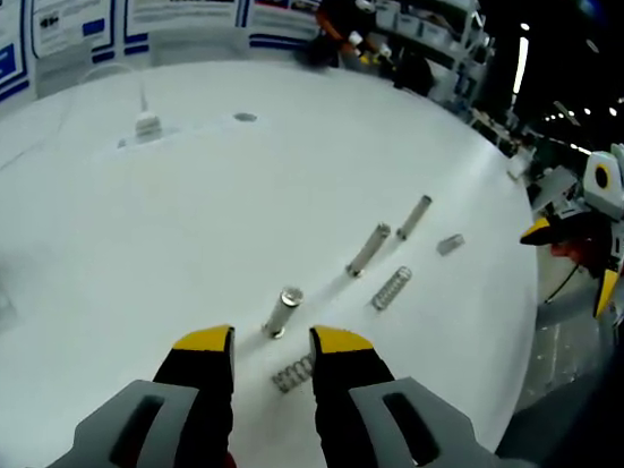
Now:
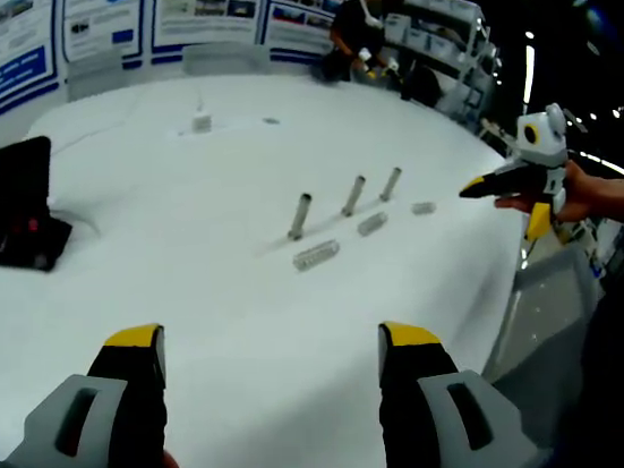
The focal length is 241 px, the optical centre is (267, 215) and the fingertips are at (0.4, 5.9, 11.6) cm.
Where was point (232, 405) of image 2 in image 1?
out of view
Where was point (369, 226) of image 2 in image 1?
[390, 291]
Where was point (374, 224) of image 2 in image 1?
[395, 287]
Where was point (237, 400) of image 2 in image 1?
out of view
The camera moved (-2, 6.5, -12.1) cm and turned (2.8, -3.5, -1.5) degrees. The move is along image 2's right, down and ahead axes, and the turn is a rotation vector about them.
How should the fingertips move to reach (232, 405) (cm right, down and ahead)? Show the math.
Match in image 1: out of view, so can't triangulate
Depth ≈ 13.8 cm
Right of the camera ≈ -2.6 cm
Down from the camera ≈ 14.3 cm
Offset = (right, down, depth) - fingertips = (-2.6, 14.3, 13.8) - (0.4, 5.9, 11.6) = (-3.0, 8.4, 2.2) cm
Between the fingers? no
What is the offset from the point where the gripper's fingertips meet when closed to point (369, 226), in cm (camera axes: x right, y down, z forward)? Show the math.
Match in image 1: (390, 291)
Lens distortion: too large to triangulate
Depth ≈ 29.0 cm
Right of the camera ≈ 13.1 cm
Down from the camera ≈ 1.4 cm
Offset = (right, down, depth) - fingertips = (13.1, 1.4, 29.0) - (0.4, 5.9, 11.6) = (12.7, -4.5, 17.4) cm
Between the fingers? no
